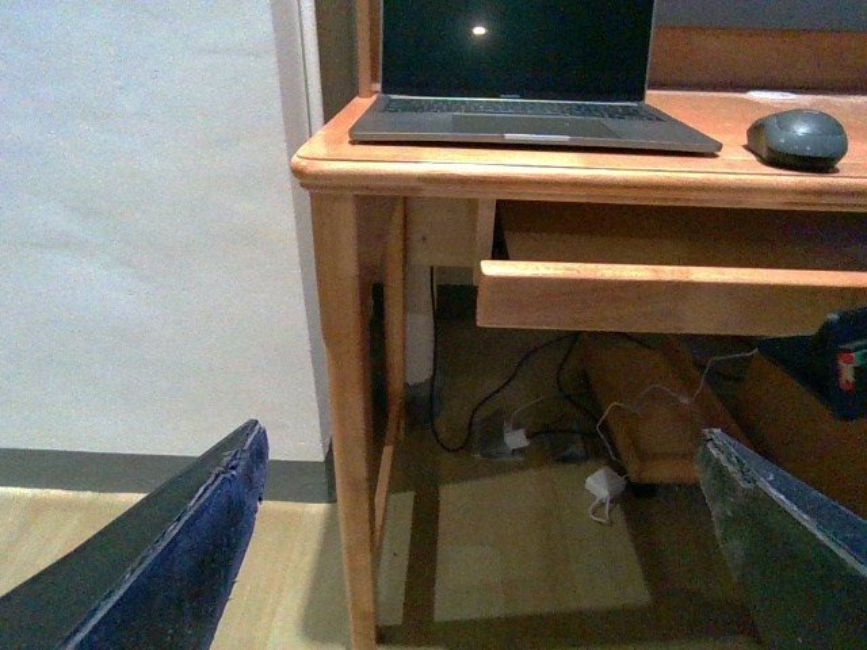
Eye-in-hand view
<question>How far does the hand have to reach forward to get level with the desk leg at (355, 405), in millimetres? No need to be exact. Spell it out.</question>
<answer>Three hundred fifty-one millimetres.</answer>
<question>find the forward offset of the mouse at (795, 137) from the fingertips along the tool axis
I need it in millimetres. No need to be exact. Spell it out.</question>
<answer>Three hundred forty-nine millimetres.</answer>
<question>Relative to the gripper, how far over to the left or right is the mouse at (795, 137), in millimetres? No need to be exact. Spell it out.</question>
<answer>Two hundred sixty-eight millimetres right.</answer>
